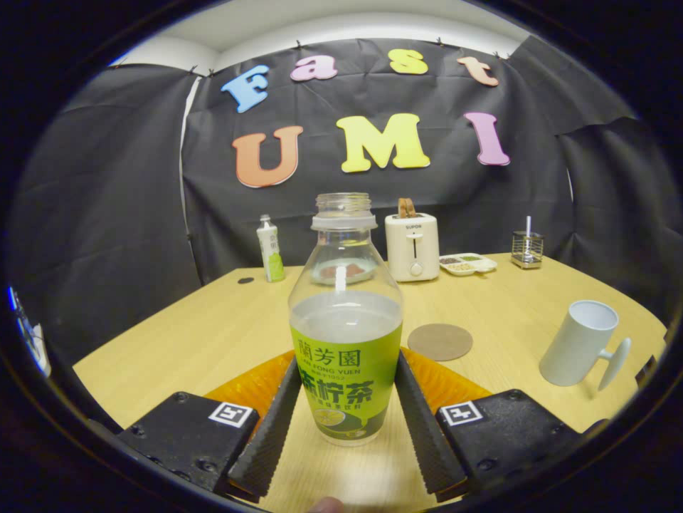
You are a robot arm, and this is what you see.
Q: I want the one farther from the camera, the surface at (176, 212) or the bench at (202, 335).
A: surface at (176, 212)
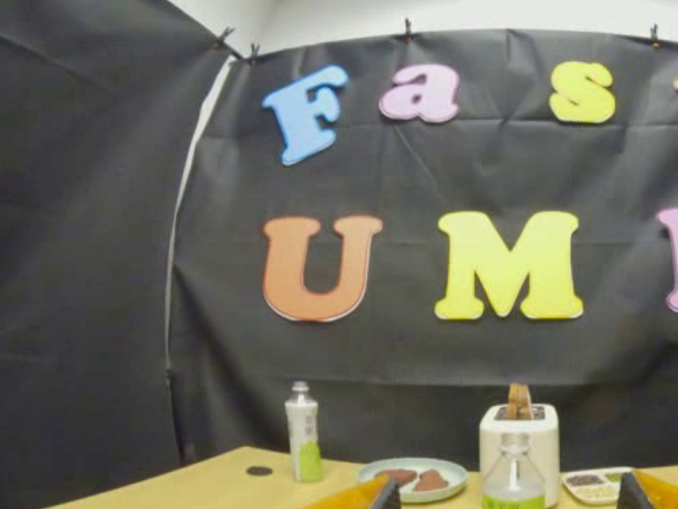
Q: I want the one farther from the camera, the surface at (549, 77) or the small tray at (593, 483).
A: surface at (549, 77)
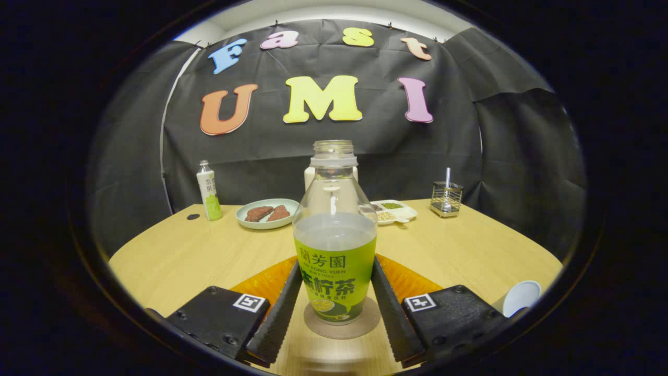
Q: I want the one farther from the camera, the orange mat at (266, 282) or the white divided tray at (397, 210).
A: white divided tray
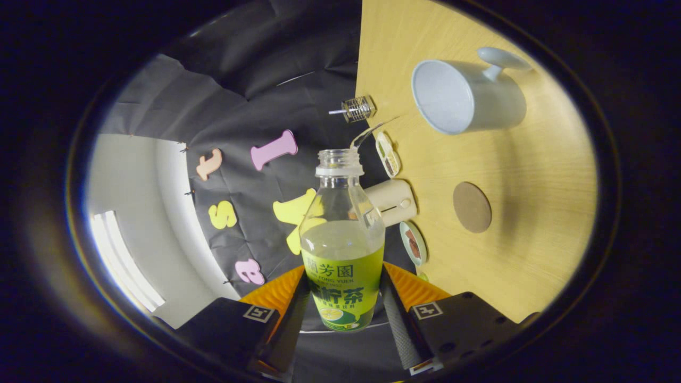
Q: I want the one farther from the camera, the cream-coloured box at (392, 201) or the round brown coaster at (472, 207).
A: cream-coloured box
